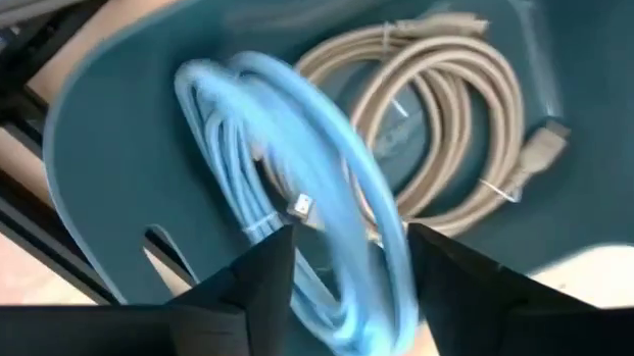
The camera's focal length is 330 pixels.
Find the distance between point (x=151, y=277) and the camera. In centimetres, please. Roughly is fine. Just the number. 14
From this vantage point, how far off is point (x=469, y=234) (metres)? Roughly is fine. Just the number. 0.22
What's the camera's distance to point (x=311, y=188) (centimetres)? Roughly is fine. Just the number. 10
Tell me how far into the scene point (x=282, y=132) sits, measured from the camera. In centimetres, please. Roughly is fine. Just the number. 11
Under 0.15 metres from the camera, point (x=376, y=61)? Nope.
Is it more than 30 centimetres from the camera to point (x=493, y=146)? Nope.
